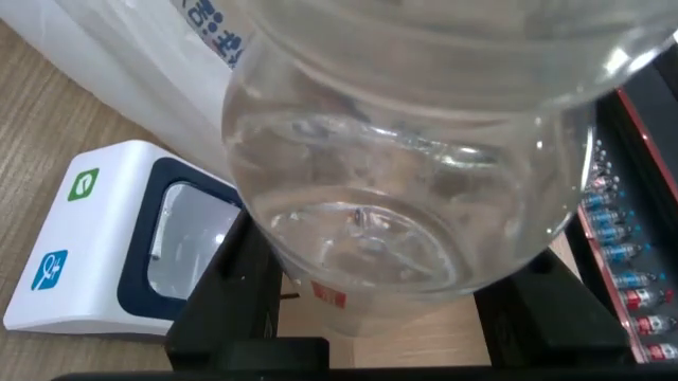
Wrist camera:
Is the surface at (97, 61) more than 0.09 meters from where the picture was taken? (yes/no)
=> Yes
